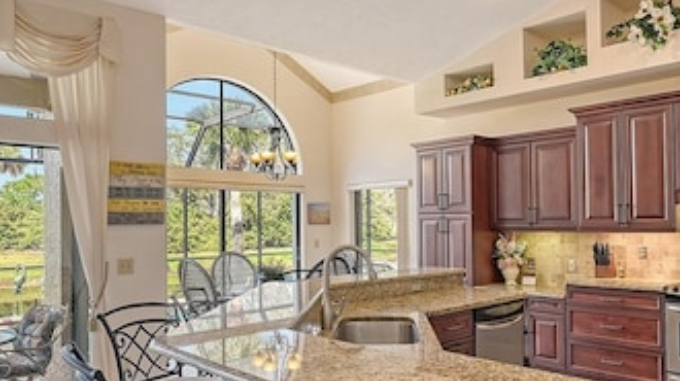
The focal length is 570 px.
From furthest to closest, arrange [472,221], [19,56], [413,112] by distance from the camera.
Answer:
[413,112], [472,221], [19,56]

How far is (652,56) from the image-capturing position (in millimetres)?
4519

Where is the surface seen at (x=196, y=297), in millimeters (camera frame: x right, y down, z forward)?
(-1694, 1292, 6920)

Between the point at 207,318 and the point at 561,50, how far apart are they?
4171mm

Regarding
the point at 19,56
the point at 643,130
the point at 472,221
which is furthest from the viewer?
the point at 472,221

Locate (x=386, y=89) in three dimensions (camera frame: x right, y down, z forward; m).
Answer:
(0.66, -1.38, 7.98)

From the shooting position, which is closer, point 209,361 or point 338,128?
point 209,361

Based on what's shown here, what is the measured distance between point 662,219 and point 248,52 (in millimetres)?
5761

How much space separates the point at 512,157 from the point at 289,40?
2.51 metres

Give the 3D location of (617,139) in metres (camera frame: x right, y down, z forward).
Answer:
(2.37, -0.43, 4.77)

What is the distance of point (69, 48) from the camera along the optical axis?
387 cm

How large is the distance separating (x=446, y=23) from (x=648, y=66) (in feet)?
5.80

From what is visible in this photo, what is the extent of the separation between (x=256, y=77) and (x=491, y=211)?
403 centimetres

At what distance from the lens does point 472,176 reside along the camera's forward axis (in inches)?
228

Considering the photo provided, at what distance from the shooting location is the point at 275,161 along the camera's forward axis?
286 inches

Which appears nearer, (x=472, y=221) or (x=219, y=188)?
(x=472, y=221)

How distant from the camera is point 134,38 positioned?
4.26 m

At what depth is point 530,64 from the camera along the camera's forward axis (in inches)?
220

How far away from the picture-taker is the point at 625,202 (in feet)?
15.4

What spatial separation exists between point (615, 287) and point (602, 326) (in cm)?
35

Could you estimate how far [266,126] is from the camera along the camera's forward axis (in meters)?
8.52

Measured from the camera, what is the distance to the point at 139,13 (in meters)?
4.28

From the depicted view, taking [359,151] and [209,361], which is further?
[359,151]
